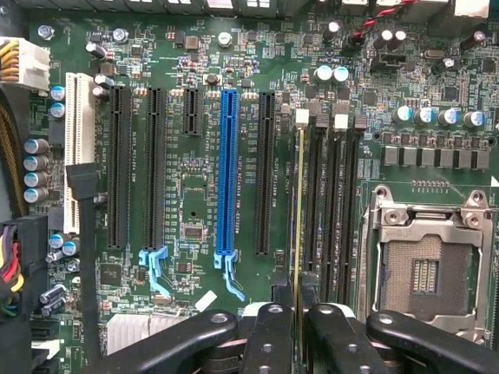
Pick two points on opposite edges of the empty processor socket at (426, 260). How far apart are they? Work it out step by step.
True size ≈ 7.6 cm
Opposite edges: (361, 256), (490, 265)
Size in the image = √((490 − 361)² + (265 − 256)²) = 129 px
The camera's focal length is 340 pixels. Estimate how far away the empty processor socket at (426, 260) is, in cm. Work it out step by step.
Distance = focal length × true size / size in the image = 340 × 7.6 / 129 = 20.0 cm
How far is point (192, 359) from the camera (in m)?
0.09
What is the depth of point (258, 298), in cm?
20.0
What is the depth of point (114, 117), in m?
0.18
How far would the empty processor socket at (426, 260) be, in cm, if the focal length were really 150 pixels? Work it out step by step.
Distance = focal length × true size / size in the image = 150 × 7.6 / 129 = 8.8 cm
